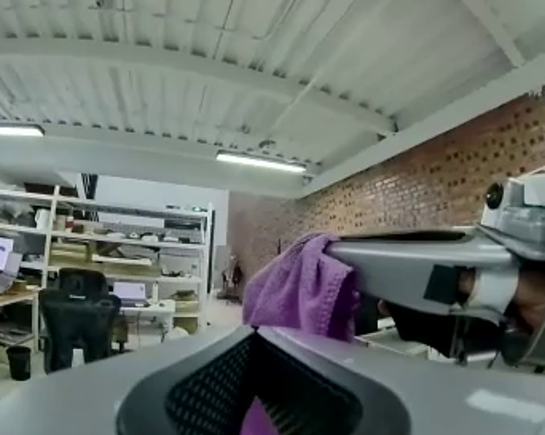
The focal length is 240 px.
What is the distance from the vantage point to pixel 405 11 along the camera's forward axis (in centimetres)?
149.0

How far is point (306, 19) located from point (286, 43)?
0.323m

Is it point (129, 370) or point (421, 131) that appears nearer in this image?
point (129, 370)

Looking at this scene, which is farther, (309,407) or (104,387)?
(309,407)

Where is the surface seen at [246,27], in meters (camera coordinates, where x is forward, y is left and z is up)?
(1.783, 0.226, 1.707)

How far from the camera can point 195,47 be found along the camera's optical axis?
6.448ft

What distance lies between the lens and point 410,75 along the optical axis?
221.1cm

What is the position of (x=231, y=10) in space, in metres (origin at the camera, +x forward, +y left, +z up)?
(1.601, 0.334, 1.756)

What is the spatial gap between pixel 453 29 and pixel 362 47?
912 mm

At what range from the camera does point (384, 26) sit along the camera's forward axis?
167.2 cm

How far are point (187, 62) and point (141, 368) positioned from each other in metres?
2.660

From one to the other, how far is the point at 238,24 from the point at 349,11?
985 millimetres

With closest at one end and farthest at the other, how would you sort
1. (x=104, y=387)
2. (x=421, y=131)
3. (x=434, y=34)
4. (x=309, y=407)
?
(x=104, y=387)
(x=309, y=407)
(x=434, y=34)
(x=421, y=131)

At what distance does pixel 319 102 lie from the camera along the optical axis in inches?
100.89

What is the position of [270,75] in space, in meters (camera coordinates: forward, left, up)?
(2.368, 0.017, 1.551)

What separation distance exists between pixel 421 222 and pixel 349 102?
1651 millimetres

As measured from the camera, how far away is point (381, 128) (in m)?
2.892

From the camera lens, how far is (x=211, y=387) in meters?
0.073

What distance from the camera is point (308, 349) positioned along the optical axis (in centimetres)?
8.5

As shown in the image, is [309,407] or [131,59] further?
[131,59]

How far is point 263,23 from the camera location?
1.731m

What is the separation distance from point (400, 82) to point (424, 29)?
725mm

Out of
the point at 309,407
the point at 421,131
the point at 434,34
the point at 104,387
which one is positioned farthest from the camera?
the point at 421,131
